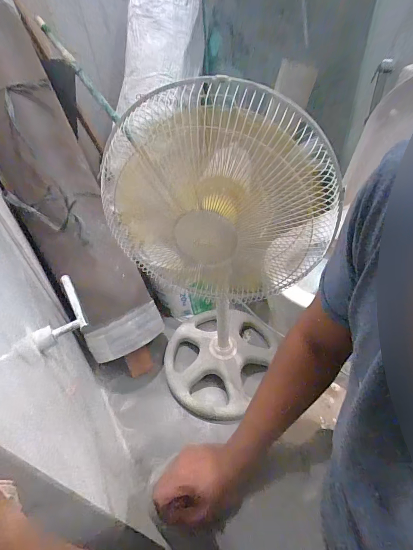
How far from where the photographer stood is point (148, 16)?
1143 mm

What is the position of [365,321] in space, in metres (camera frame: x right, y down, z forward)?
(0.152, 0.045, 0.302)

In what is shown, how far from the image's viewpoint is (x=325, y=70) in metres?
1.072

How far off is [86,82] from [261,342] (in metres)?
1.096

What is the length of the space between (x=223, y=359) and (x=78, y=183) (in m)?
0.742

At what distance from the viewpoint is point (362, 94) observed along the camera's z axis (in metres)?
1.210

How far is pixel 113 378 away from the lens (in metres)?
1.042

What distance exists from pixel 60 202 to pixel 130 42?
732mm

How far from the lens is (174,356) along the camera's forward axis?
3.650 ft

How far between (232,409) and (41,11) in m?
1.712

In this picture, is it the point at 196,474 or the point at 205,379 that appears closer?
the point at 196,474

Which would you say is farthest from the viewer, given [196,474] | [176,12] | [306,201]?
[176,12]

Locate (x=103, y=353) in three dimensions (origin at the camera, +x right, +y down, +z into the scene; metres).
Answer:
(-0.331, 0.255, 1.020)

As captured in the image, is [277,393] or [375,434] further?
[277,393]

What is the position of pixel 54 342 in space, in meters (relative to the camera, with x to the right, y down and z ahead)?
(-0.254, 0.113, 0.529)

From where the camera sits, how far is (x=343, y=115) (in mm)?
1253

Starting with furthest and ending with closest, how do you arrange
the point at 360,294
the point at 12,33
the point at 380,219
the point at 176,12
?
the point at 176,12 > the point at 12,33 > the point at 360,294 > the point at 380,219

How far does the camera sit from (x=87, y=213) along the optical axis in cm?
94.1

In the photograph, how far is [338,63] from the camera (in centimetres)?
107.6

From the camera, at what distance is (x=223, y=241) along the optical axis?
1.837ft

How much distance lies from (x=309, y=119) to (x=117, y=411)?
0.974 meters

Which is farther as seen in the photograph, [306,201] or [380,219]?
[306,201]

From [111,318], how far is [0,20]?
3.166 feet
